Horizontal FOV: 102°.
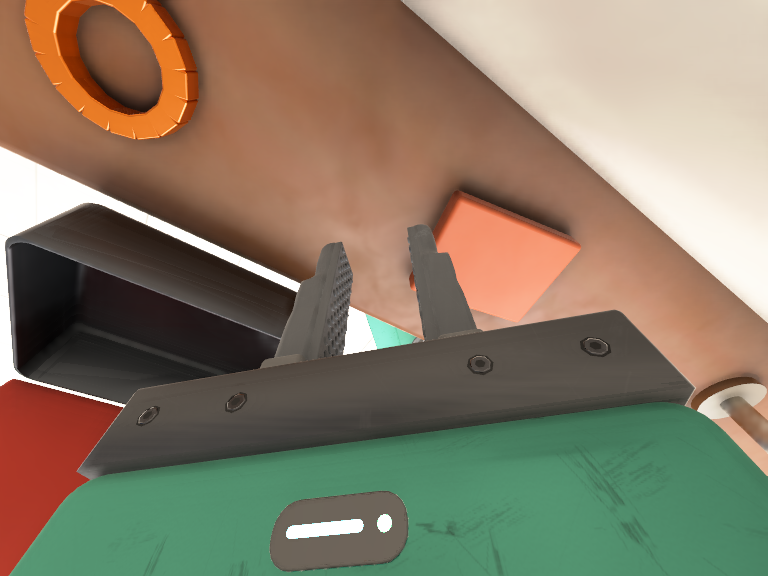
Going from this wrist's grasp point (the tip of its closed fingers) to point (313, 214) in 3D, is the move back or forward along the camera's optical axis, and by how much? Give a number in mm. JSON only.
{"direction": "forward", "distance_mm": 42}

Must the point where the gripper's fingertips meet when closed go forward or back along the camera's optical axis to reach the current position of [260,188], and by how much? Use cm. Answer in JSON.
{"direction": "forward", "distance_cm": 3.2}

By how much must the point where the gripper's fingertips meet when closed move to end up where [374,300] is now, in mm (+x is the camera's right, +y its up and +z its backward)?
(-5, -27, -83)

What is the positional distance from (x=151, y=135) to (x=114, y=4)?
4.9cm

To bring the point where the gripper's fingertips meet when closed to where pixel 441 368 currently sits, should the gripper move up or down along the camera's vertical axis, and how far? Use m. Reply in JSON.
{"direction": "down", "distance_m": 0.033}

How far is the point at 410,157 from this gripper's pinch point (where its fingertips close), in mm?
64

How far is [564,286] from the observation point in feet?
0.760

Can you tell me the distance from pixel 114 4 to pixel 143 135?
1.96 inches

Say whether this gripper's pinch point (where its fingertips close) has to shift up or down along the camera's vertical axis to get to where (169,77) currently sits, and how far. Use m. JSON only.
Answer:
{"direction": "up", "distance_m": 0.079}

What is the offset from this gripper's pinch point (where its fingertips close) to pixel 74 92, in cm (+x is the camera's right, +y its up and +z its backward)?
(-14.1, 7.3, 0.8)

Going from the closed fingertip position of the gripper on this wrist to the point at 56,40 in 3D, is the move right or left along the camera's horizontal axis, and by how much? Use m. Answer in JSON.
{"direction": "left", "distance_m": 0.139}

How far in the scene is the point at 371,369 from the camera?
64mm

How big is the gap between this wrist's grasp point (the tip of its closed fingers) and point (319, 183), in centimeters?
6.5

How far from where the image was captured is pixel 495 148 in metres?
0.174

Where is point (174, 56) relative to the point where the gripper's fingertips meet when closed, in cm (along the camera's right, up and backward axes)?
(-9.0, 8.5, 1.5)

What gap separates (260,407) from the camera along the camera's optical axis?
0.062 metres

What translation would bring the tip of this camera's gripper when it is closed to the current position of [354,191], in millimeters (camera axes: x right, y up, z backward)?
(-15, 40, -34)

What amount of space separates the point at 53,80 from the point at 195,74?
6.1 centimetres

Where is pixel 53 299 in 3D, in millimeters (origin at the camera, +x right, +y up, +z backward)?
(-210, -7, -197)

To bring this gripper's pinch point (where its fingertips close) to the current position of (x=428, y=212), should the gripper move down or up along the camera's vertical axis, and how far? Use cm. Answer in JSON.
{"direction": "up", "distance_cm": 3.0}
